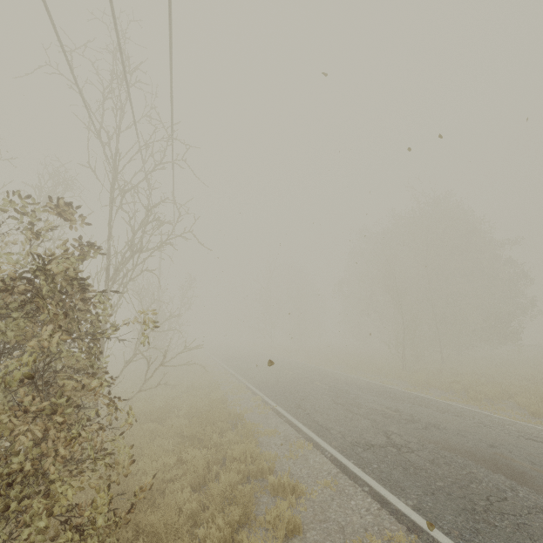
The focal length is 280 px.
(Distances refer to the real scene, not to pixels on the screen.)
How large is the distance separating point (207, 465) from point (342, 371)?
16.5m

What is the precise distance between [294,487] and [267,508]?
3.25 feet

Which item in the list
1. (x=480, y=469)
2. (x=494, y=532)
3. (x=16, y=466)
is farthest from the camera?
(x=480, y=469)

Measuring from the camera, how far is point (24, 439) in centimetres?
298

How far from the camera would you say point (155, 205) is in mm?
10021

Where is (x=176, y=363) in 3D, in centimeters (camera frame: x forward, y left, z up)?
(2532, 858, -834)

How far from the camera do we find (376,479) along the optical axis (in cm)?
621

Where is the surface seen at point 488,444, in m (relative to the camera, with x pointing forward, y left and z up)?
(7.66, -6.00, -4.79)

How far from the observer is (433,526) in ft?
8.07

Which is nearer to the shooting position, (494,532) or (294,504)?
(494,532)

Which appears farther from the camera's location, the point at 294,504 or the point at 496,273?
the point at 496,273

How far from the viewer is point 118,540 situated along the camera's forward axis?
178 inches

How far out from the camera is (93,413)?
4.34 meters

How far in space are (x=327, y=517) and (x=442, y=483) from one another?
266 cm

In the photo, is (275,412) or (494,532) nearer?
(494,532)

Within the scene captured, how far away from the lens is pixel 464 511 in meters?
5.04

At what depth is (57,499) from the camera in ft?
12.0

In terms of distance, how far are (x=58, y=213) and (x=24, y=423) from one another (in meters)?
3.19

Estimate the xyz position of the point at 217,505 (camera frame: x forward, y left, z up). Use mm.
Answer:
(5475, 1056, -4609)

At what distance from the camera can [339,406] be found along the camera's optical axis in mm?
11504

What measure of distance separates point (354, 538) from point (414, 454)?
3361mm

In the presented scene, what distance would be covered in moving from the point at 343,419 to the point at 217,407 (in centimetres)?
474

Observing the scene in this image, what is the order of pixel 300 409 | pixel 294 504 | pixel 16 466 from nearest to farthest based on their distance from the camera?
1. pixel 16 466
2. pixel 294 504
3. pixel 300 409
